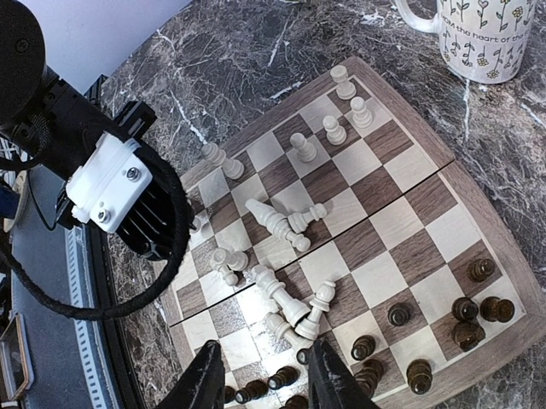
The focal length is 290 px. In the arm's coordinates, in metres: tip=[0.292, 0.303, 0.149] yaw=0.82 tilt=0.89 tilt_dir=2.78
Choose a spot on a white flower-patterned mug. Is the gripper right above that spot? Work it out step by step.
White flower-patterned mug: at (482, 33)
Spot straight below the gripper: (336, 329)
Gap right in the picture ~ 0.152 m
Gap up in the picture ~ 0.190 m
Picture right, in the arm's axes = (cos(yaw), sin(yaw)) = (cos(0.82), sin(0.82)) = (0.682, 0.731)
Picture up, in the arm's axes = (-sin(yaw), cos(yaw)) = (-0.731, 0.682)
Move = gap right * picture right + gap up * picture up = 0.152 * (0.682, 0.731) + 0.190 * (-0.731, 0.682) = (-0.035, 0.241) m
Target = tip + move = (0.292, 0.303) + (-0.035, 0.241) = (0.257, 0.544) m
Distance to move = sqrt((-0.035)**2 + 0.241**2) = 0.244 m
Lined up (within 0.02 m)? 0.244 >= 0.02, so no
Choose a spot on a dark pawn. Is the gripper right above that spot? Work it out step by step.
Dark pawn: at (499, 310)
Spot straight below the gripper: (336, 329)
Gap right in the picture ~ 0.105 m
Gap up in the picture ~ 0.001 m
Picture right, in the arm's axes = (cos(yaw), sin(yaw)) = (cos(0.82), sin(0.82)) = (0.682, 0.731)
Picture up, in the arm's axes = (-sin(yaw), cos(yaw)) = (-0.731, 0.682)
Move = gap right * picture right + gap up * picture up = 0.105 * (0.682, 0.731) + 0.001 * (-0.731, 0.682) = (0.071, 0.077) m
Target = tip + move = (0.292, 0.303) + (0.071, 0.077) = (0.363, 0.380) m
Distance to move = sqrt(0.071**2 + 0.077**2) = 0.105 m
Lined up (within 0.02 m)? 0.105 >= 0.02, so no
